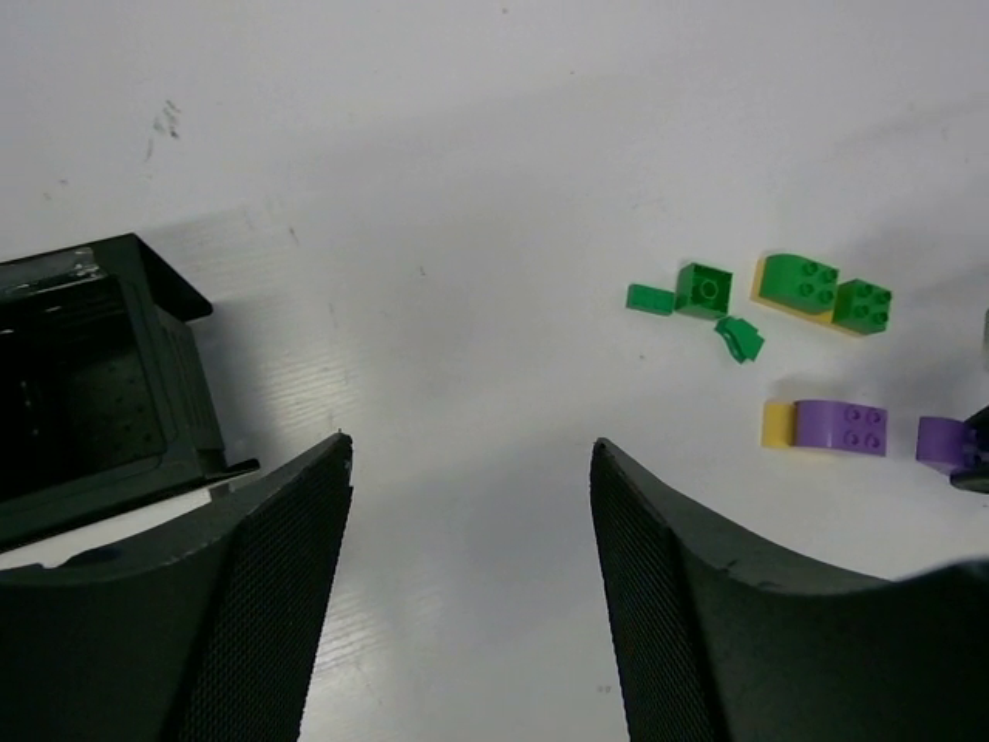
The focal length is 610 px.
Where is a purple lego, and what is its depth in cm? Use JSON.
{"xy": [829, 424], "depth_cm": 38.9}
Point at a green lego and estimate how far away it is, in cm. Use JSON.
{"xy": [702, 285], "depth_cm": 42.0}
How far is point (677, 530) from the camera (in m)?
0.088
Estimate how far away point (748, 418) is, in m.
0.439
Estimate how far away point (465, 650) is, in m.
0.382
